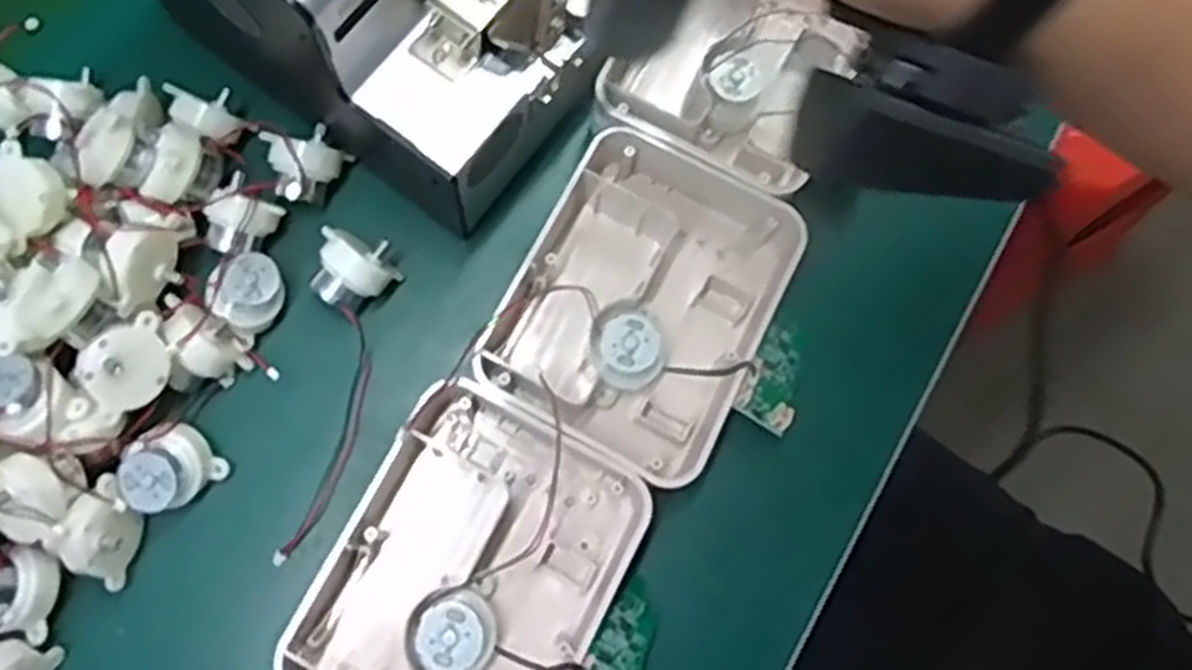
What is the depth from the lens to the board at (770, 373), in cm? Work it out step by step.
Opposite edges: (793, 331), (753, 423)
True size across the line of sight ≈ 4.1 cm
Size in the image = √((793 − 753)² + (423 − 331)²) = 100 px
Focal length ≈ 950 px
Depth = focal length × true size / size in the image = 950 × 4.1 / 100 = 38.9 cm
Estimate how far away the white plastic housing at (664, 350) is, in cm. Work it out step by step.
Opposite edges: (722, 170), (580, 436)
True size across the line of sight ≈ 12.8 cm
Size in the image = √((722 − 580)² + (436 − 170)²) = 302 px
Depth = focal length × true size / size in the image = 950 × 12.8 / 302 = 40.3 cm
